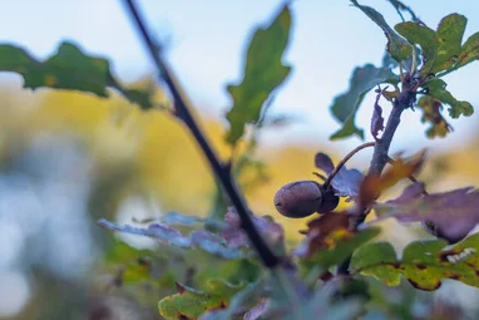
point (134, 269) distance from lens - 57.6 centimetres.
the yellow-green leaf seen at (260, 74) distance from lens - 42.3 centimetres.
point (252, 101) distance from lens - 43.2 centimetres.
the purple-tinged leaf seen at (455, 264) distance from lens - 42.8 centimetres.
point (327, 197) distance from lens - 46.8 centimetres.
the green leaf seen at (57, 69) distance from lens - 45.4 centimetres.
